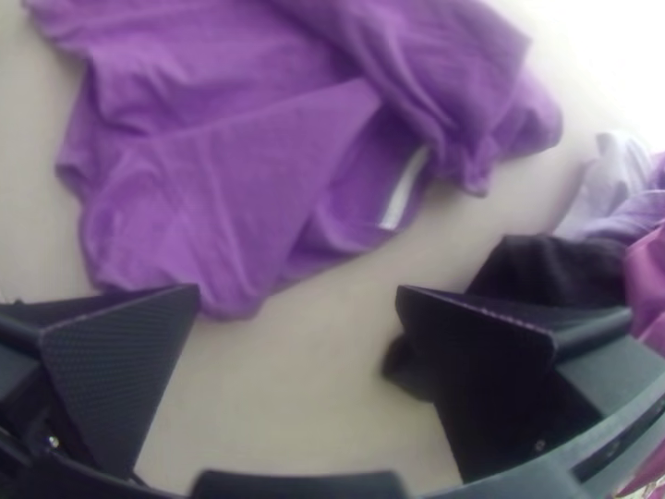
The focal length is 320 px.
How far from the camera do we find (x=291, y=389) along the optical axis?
0.23 metres

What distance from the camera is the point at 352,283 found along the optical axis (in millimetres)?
213

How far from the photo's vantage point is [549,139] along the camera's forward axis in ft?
0.60

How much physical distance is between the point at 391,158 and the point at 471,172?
0.174 feet

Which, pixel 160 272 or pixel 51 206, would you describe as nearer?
pixel 160 272

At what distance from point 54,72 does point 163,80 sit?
7.15 inches

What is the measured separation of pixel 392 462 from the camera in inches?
9.25

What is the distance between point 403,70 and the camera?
0.525 feet

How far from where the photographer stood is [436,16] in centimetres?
15.3

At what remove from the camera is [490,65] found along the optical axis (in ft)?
0.49

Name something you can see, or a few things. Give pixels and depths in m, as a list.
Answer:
- black garment (550,273): 0.138 m

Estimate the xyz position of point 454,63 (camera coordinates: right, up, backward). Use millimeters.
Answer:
(76, 107, -154)

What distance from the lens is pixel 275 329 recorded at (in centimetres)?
21.8

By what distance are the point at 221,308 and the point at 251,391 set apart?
90 mm

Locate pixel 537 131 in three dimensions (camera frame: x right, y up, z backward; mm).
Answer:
(146, 76, -177)

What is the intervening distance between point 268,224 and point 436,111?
4.62 inches

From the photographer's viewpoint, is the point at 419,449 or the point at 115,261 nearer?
the point at 115,261

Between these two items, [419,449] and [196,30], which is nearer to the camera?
[196,30]
